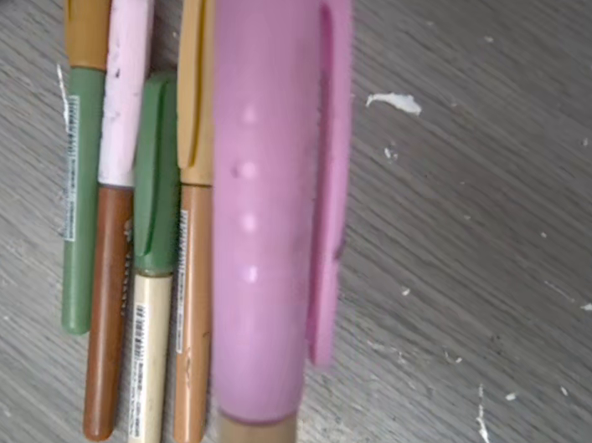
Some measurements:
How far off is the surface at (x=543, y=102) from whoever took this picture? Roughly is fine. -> From where the picture was taken, the surface at (x=543, y=102) is about 17cm away.
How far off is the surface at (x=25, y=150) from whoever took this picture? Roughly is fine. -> From where the picture was taken, the surface at (x=25, y=150) is about 19cm away.
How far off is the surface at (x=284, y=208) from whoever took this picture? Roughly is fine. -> From where the picture was taken, the surface at (x=284, y=208) is about 7cm away.
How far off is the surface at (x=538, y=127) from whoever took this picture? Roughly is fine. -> From where the picture was taken, the surface at (x=538, y=127) is about 17cm away.
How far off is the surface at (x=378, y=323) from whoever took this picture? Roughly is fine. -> From where the picture was taken, the surface at (x=378, y=323) is about 18cm away.
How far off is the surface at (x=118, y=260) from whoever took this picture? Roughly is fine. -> From where the picture was taken, the surface at (x=118, y=260) is about 18cm away.
